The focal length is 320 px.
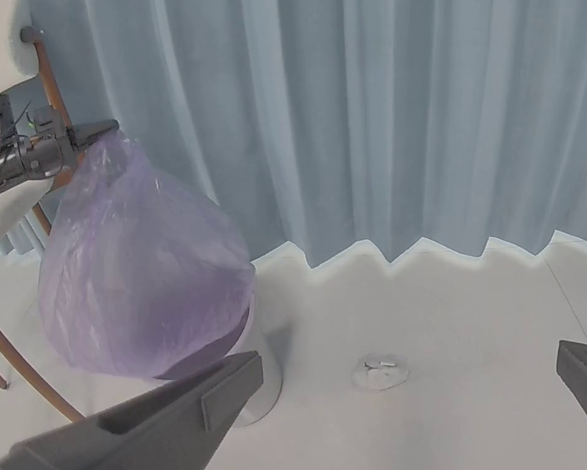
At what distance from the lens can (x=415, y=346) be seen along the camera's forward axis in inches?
23.00

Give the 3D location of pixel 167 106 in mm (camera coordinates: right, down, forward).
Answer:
(-301, -276, 723)

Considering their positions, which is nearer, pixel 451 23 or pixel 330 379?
pixel 451 23

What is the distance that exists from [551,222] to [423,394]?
501 mm

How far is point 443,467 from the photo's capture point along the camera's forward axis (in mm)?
407

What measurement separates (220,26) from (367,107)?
33.5cm

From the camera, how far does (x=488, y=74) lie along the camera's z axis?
1.483 ft

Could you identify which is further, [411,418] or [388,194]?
[388,194]

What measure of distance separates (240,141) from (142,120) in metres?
0.229

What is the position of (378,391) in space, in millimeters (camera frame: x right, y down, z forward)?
(135, 282, 541)

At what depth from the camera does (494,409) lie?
17.30 inches

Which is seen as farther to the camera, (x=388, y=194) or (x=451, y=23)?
(x=388, y=194)

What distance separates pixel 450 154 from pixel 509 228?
0.827 ft

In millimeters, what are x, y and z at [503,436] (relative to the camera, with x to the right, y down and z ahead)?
(304, 341, 403)

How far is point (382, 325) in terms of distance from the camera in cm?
64.5

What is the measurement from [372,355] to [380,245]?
0.976 feet

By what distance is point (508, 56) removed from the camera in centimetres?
40.7

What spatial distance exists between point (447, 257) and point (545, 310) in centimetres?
26.6

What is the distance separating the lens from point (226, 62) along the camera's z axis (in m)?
0.627

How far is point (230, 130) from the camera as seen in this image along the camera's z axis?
0.720 m

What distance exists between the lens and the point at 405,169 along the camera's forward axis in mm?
655
